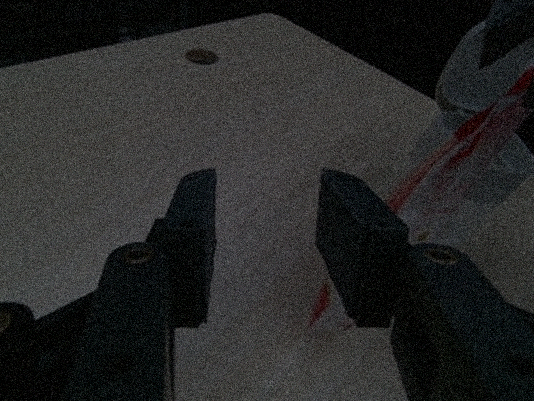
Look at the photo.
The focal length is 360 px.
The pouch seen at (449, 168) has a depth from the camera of seven inches.
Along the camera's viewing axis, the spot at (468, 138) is seven inches out.
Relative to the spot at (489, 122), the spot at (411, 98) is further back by sixteen inches.
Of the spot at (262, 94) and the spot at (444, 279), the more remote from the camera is the spot at (262, 94).
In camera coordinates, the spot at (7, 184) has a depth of twelve inches.
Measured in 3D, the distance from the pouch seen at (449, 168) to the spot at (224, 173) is nine inches.
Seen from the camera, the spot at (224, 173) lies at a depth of fifteen inches.
